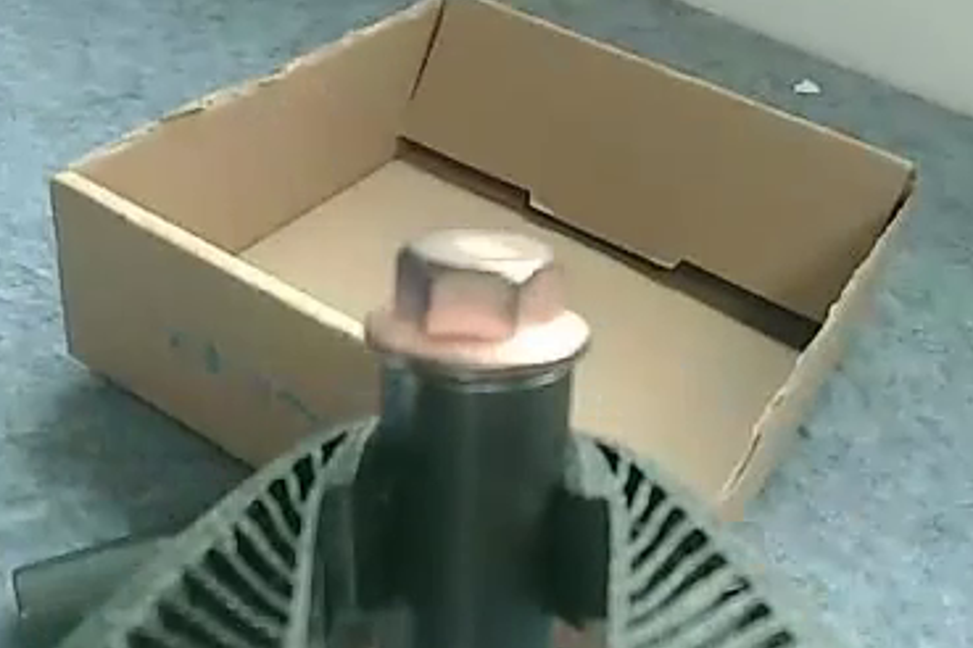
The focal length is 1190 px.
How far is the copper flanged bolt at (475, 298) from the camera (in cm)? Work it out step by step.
Real size: about 1.3 cm
Opposite edges: (475, 233), (475, 372)
Apparent size = 372 - 233 = 139 px
Distance from the camera = focal length * real size / apparent size = 1190 * 1.3 / 139 = 11.1 cm
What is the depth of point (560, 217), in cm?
35.4
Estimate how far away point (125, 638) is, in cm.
8.8
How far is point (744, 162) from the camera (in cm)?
32.8
